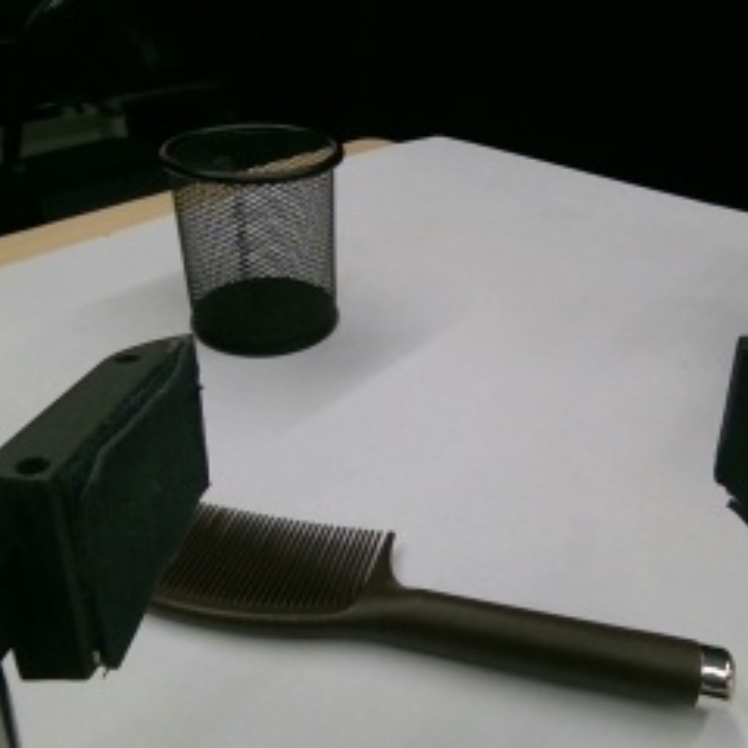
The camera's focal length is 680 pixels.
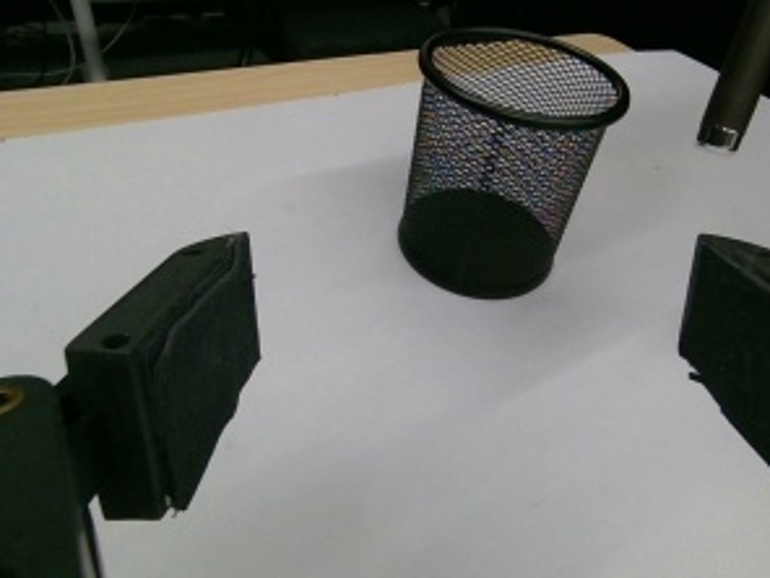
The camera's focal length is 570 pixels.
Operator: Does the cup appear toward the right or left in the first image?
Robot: left
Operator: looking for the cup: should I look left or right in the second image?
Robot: right
